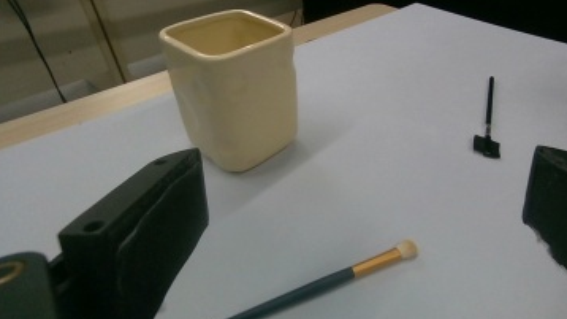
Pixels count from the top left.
Query: Of the two ends of the x-interval covering the beige cup seen at (247, 116) and the makeup brush seen at (404, 251), which, left or right, is set by the makeup brush seen at (404, 251)?
Result: Right.
Query: If a tracker's offset is estimated x minus true x (rightward positive), and it put the estimate on the beige cup seen at (247, 116) when the truth was the makeup brush seen at (404, 251), is the offset negative or positive?
Result: Negative.
